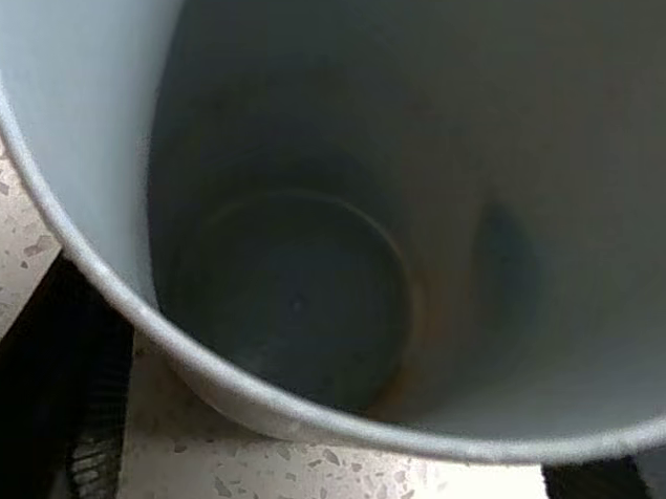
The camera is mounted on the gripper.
Please determine how far apart the pale grey cup at pixel (x=435, y=130) and the spot at (x=491, y=108) are. Answer: 1.3 cm.
For this image, is the spot at (x=536, y=37) less than 4 cm away from the camera? Answer: No.
What depth does the camera see the pale grey cup at pixel (x=435, y=130) at? Answer: 10.4 cm.
Checking: how far is the spot at (x=491, y=108) from my camera right now? Answer: 9.3 cm.
What's the z-distance of the spot at (x=221, y=463) from the camera? Answer: 14.3 cm.
Could you estimate how far the spot at (x=665, y=239) is from the camera? Answer: 6.7 cm.
